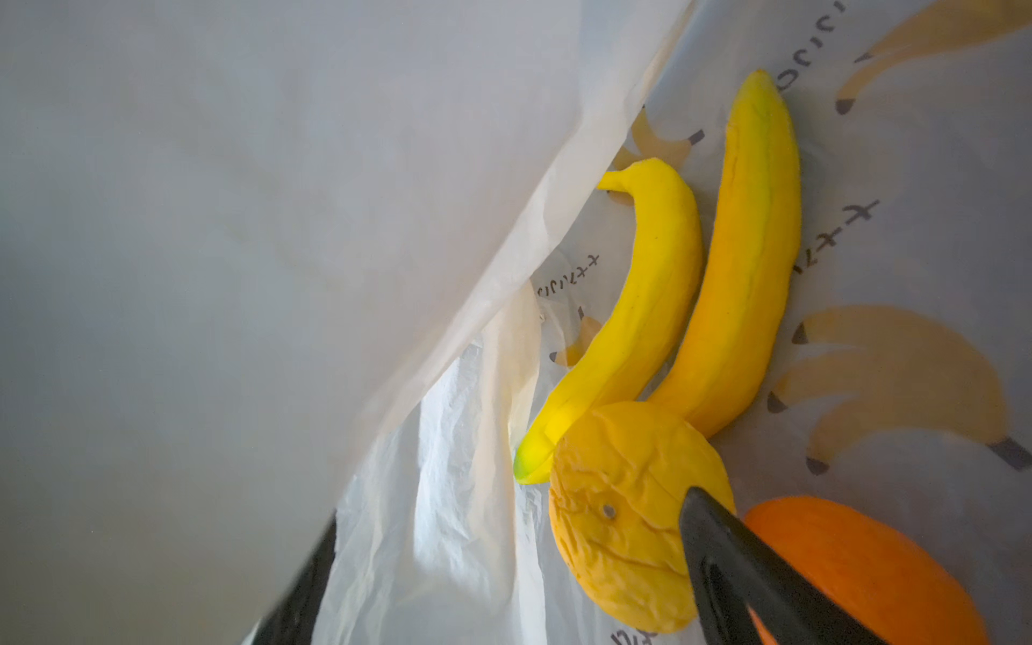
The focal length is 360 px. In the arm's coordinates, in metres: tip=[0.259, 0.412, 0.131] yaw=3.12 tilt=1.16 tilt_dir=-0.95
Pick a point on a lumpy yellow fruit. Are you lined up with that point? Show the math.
Lumpy yellow fruit: pixel (620, 520)
Going straight down, the gripper lands at: (609, 508)
Error right in the image ≈ 0.002 m
Error up in the image ≈ -0.003 m
Image right, in the arm's axes = (cos(yaw), sin(yaw)) = (cos(3.12), sin(3.12)) = (-1.000, 0.022)
Image up, in the arm's axes = (-sin(yaw), cos(yaw)) = (-0.022, -1.000)
Move = error right × image right + error up × image up = 0.002 × (-1.000, 0.022) + (-0.003) × (-0.022, -1.000) = (-0.002, 0.003) m
Goal = tip + move = (0.259, 0.412) + (-0.002, 0.003) = (0.257, 0.415) m
Length of the move = √((-0.002)² + 0.003²) = 0.004 m
Lined up (within 0.02 m)? 0.004 < 0.02, so yes
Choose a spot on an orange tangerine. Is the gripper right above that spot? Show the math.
Orange tangerine: pixel (871, 563)
Going straight down, the gripper lands at: (609, 508)
Error right in the image ≈ 0.051 m
Error up in the image ≈ -0.011 m
Image right, in the arm's axes = (cos(yaw), sin(yaw)) = (cos(3.12), sin(3.12)) = (-1.000, 0.022)
Image up, in the arm's axes = (-sin(yaw), cos(yaw)) = (-0.022, -1.000)
Move = error right × image right + error up × image up = 0.051 × (-1.000, 0.022) + (-0.011) × (-0.022, -1.000) = (-0.051, 0.012) m
Goal = tip + move = (0.259, 0.412) + (-0.051, 0.012) = (0.208, 0.424) m
Length of the move = √((-0.051)² + 0.012²) = 0.052 m
Lined up (within 0.02 m)? 0.052 ≥ 0.02, so no
